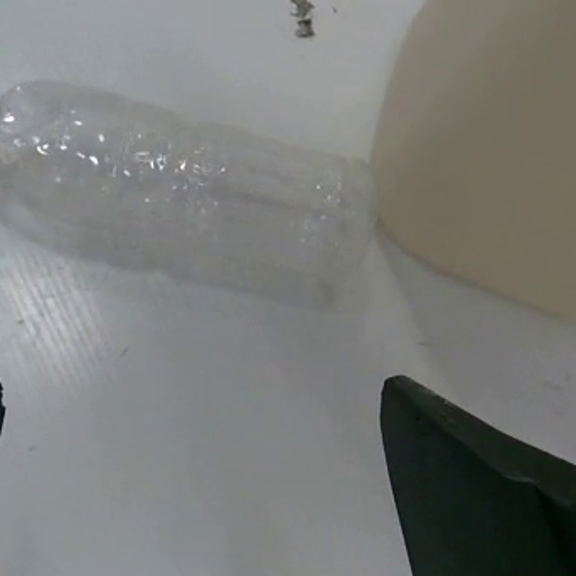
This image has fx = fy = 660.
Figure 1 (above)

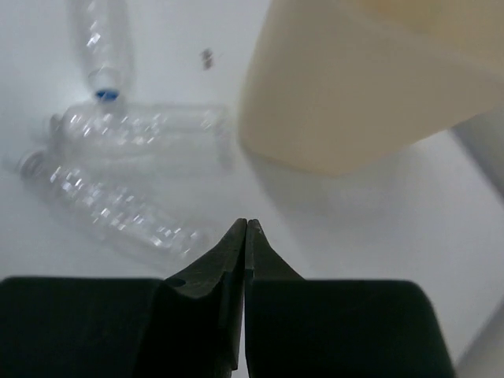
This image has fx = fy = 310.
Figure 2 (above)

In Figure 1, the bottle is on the left.
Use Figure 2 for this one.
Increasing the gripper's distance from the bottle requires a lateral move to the right.
